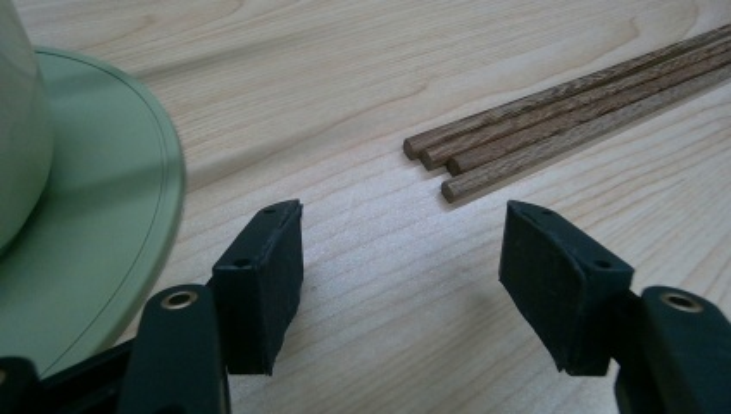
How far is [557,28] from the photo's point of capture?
190mm

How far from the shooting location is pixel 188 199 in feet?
0.399

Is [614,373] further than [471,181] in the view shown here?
No

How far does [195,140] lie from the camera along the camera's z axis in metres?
0.135

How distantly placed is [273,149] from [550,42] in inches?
5.76

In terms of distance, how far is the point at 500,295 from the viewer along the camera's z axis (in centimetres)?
11.1

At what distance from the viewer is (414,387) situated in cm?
9.6

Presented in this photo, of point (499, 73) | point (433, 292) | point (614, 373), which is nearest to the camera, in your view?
point (614, 373)

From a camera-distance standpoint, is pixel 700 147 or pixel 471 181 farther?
pixel 700 147

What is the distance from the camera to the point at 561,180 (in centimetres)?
13.6

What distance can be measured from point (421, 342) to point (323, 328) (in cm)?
2.7

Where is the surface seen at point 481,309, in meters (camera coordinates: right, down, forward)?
(0.034, 0.030, 0.108)

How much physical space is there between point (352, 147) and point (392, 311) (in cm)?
6.2

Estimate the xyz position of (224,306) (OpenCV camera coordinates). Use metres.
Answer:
(-0.025, 0.018, 0.068)

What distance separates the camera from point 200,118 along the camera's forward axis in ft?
0.463

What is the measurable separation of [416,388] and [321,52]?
0.140 metres

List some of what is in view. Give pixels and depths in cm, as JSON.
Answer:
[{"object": "green plate", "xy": [104, 242], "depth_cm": 10.6}]

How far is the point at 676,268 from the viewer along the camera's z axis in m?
0.119
